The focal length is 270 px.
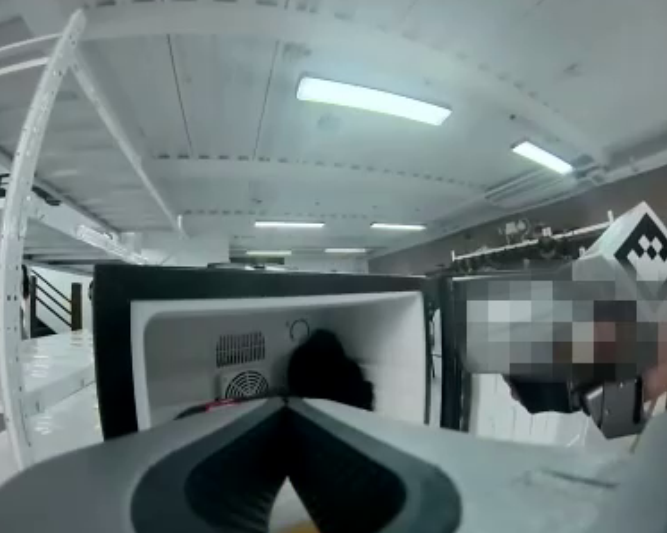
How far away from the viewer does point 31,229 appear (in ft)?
1.37

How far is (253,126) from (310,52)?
3.325ft

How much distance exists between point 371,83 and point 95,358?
8.038ft

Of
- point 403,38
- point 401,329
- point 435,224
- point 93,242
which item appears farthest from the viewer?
point 435,224

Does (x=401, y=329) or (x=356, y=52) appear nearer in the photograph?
(x=401, y=329)

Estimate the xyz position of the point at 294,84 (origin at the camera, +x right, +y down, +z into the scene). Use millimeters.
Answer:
(-264, -1454, 1899)

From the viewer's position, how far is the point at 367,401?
41.7cm

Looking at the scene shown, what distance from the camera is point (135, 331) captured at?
0.13 m

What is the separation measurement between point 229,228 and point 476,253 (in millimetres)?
4478

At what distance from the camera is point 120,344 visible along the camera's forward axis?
0.399ft

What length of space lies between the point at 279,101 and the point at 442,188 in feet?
9.87

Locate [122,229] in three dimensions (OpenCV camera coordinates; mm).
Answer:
(-1835, -331, 1903)

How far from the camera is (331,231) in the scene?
502.9 cm

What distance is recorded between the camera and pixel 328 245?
207.15 inches

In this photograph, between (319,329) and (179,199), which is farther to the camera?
(179,199)

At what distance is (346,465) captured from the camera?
0.224 ft

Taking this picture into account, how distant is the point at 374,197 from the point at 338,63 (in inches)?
107.43

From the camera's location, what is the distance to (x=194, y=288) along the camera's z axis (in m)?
0.16

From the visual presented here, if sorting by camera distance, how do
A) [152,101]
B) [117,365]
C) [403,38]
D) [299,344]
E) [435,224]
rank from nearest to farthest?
[117,365], [299,344], [403,38], [152,101], [435,224]

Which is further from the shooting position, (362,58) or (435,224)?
(435,224)

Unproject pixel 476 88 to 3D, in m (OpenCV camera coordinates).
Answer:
(1.285, -1.499, 2.017)

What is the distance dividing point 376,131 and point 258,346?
280.7 cm

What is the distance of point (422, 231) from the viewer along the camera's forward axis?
17.542ft
